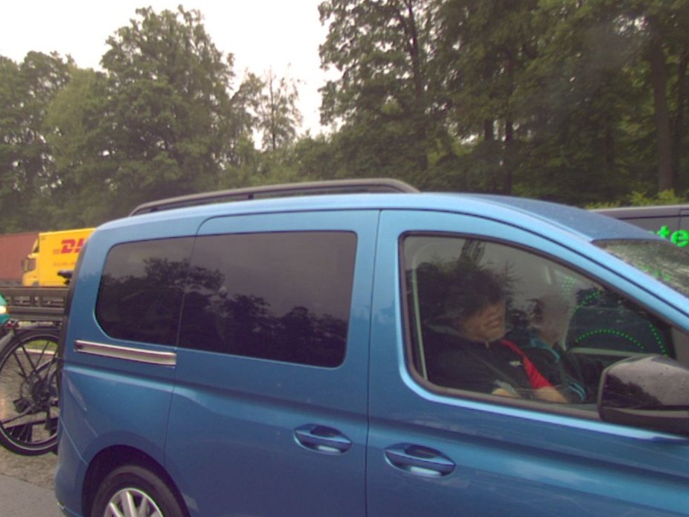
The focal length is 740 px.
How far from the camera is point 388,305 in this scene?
2.77 metres

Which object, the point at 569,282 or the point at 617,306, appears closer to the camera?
the point at 617,306

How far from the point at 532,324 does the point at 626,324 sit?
9.7 inches

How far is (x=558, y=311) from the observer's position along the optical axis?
89.9 inches

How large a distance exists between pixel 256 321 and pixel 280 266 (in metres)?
0.25

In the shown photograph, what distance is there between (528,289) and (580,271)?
0.55 ft

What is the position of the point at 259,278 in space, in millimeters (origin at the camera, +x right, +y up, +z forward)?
(-321, -73, 2780)

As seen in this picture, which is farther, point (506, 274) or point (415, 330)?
point (415, 330)

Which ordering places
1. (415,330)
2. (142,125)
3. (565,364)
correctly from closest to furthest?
(415,330) < (565,364) < (142,125)

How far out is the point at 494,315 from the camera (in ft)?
7.83

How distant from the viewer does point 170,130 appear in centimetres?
6359

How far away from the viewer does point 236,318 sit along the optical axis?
9.29ft

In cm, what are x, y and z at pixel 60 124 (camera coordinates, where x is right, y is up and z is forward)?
(-2715, 1260, 6814)

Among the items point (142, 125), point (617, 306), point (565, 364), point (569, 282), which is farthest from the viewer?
point (142, 125)

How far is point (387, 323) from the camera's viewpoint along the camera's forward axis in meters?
2.87

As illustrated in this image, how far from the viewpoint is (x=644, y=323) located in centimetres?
217

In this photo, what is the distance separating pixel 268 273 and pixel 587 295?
116 centimetres

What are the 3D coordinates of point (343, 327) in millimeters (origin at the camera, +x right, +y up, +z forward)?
(-8, -252, 2838)

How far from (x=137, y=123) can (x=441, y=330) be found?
60.0 m

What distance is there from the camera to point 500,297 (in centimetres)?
235

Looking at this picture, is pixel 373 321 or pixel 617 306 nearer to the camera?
pixel 617 306

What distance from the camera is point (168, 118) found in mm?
60179

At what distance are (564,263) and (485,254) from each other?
0.75 feet
